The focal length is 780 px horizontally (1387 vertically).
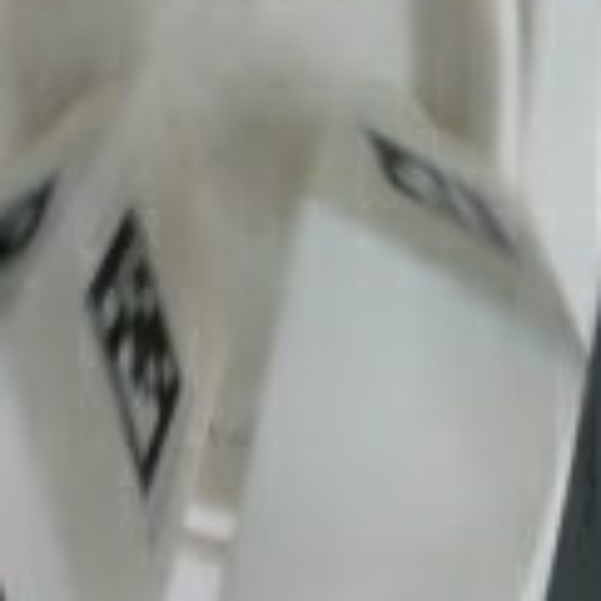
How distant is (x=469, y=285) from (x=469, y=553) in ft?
0.063

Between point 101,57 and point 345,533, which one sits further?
point 101,57

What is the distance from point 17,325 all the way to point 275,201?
8.8 cm

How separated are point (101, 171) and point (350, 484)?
49 mm

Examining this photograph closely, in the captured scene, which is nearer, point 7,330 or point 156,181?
point 7,330

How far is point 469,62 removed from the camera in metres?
0.158

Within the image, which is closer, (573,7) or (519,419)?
(519,419)

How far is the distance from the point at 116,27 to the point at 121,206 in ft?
0.150

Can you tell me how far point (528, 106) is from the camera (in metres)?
0.151

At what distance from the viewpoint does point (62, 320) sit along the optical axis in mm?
101

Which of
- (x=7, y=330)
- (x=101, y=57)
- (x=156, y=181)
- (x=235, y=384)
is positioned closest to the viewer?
(x=7, y=330)

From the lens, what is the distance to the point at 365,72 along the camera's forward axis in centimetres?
16.9

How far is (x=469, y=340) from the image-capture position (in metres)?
0.094

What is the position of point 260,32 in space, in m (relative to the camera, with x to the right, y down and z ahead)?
(-0.008, -0.032, 0.165)

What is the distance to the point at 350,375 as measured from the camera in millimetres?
94

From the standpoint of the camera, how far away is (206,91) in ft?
0.545

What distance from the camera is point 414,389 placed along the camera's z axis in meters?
0.095

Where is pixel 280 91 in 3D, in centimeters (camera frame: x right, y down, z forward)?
(-0.4, -2.5, 16.8)

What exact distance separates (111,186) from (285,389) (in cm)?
4.2

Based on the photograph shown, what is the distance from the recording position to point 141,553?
4.38 inches

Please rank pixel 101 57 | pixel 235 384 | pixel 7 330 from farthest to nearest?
pixel 235 384
pixel 101 57
pixel 7 330

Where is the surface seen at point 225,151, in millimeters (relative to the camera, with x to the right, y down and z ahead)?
(-16, -18, 169)

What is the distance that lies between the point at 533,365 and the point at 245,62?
88 millimetres
